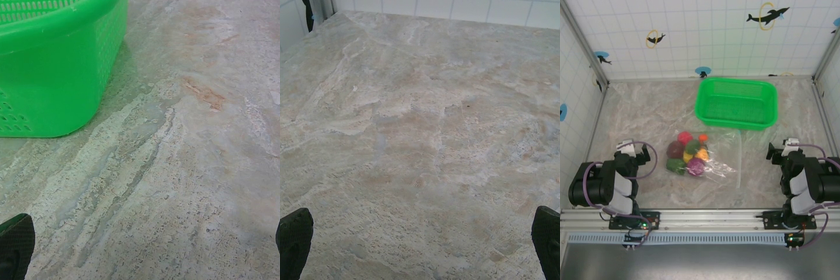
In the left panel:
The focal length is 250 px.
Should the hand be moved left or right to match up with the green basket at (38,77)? left
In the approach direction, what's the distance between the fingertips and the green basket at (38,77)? About 2.8 in.
